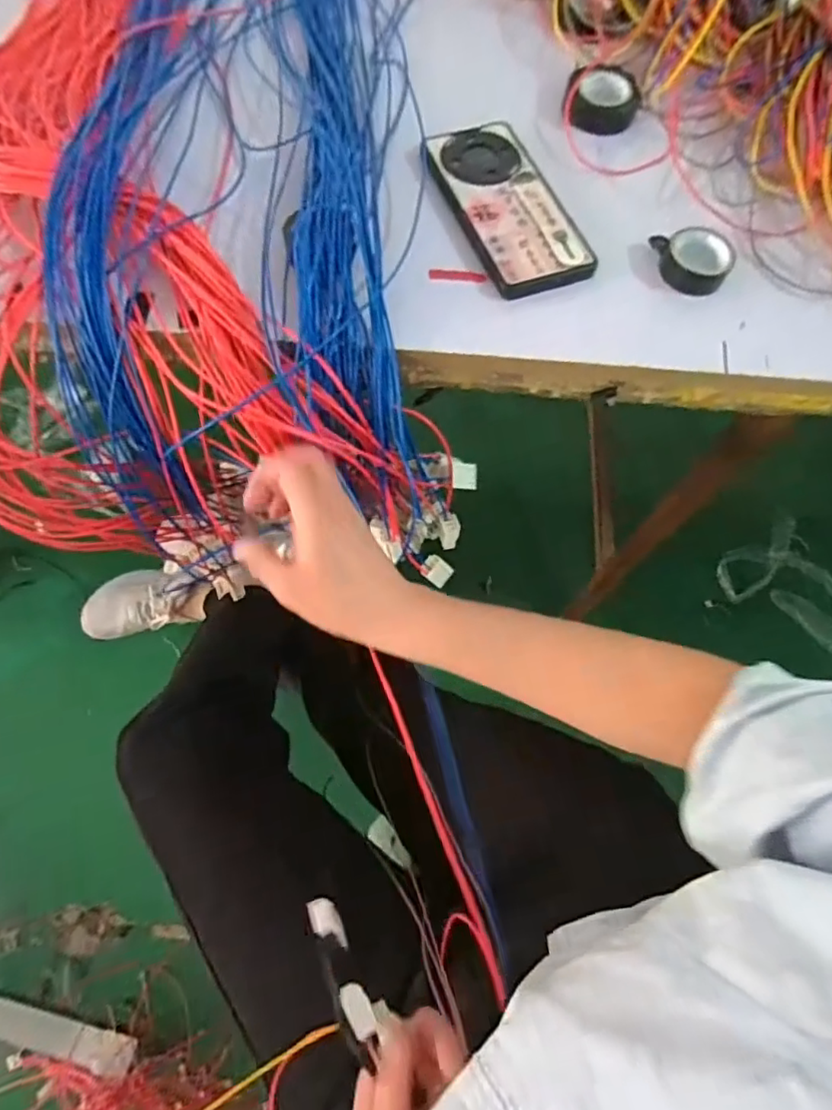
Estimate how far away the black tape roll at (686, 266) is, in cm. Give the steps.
Edge pixels: (651, 247), (733, 248)
Actual size ≈ 6.0 cm
Size in the image = √((733 − 651)² + (248 − 247)²) = 82 px
Focal length ≈ 600 px
Distance from the camera = focal length × actual size / size in the image = 600 × 6.0 / 82 = 43.9 cm
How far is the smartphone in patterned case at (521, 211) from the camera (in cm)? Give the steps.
Edge pixels: (459, 130), (558, 288)
Actual size ≈ 13.8 cm
Size in the image = √((558 − 459)² + (288 − 130)²) = 186 px
Distance from the camera = focal length × actual size / size in the image = 600 × 13.8 / 186 = 44.5 cm
